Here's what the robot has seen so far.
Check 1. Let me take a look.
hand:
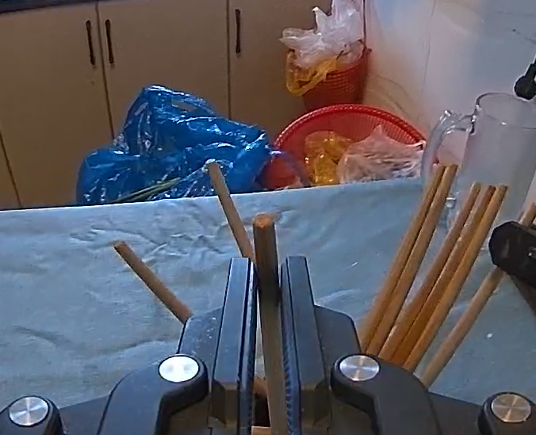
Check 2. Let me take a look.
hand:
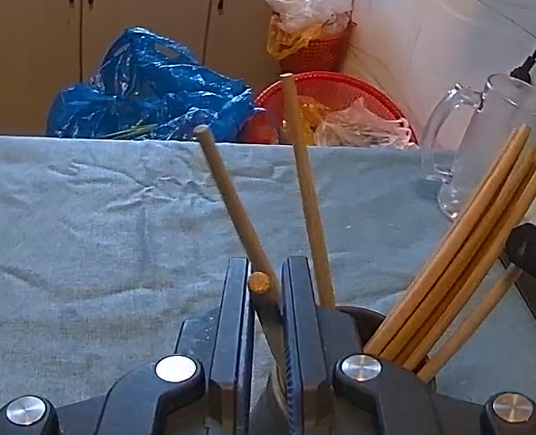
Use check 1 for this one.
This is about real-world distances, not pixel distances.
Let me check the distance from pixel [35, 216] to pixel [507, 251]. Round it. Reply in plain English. That's roughly 48 cm.
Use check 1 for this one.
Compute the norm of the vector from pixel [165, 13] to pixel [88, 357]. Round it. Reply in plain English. Around 111 cm, point to point.
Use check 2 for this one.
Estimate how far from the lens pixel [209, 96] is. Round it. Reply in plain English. Around 68 cm.
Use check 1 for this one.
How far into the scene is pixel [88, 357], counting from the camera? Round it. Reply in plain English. 37 cm or so.
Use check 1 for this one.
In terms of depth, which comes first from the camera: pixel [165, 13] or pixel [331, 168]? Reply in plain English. It's pixel [331, 168].
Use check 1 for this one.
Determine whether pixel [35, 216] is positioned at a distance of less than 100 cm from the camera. Yes
